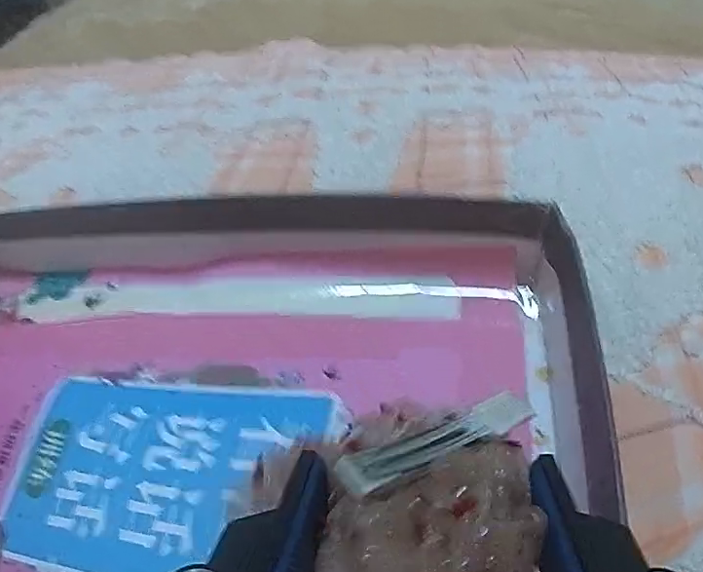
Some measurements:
Find the real distance, not the image one, between the spot at pixel (203, 158) and the spot at pixel (179, 7). Answer in centimetres.
53.8
For this image, is the camera closer to the spot at pixel (586, 306) or not, when compared with the spot at pixel (627, 39)?
yep
Tell me how far into the scene the spot at pixel (179, 7) sits, measured from the camera. Answer in centimetres.
76.7
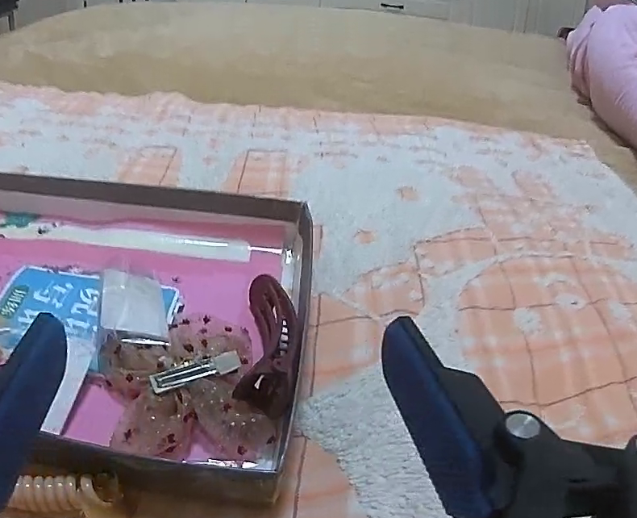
Find the real distance, not the image one, between the spot at pixel (27, 498) and the spot at pixel (217, 23). Answer in centimetres.
125.1
For this image, is the camera closer to the spot at pixel (27, 498) or not, when compared with the spot at pixel (523, 79)?
yep
Tell me how far into the scene the spot at pixel (217, 23) sits, measured from the camera. Answer in centimetres.
118.2
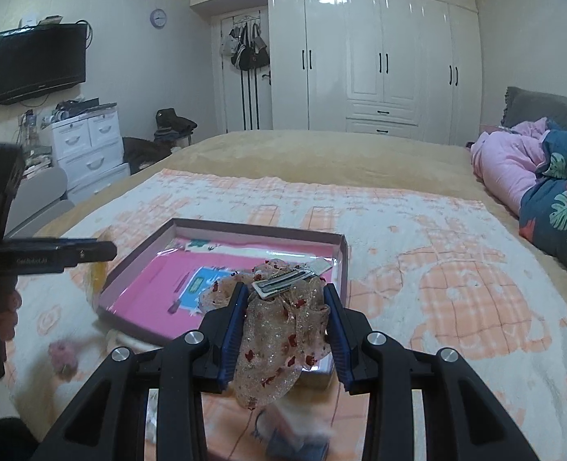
Find the real distance, not the image one, between the spot at pixel (306, 62) and the spot at pixel (323, 125). Answer in centimetres.
72.1
For this image, is the camera closer to the spot at pixel (444, 169) or not, when compared with the spot at pixel (454, 136)?
yep
Tell me how far into the scene the spot at pixel (348, 135) sits, measured from the camera. Answer in centimetres.
146.0
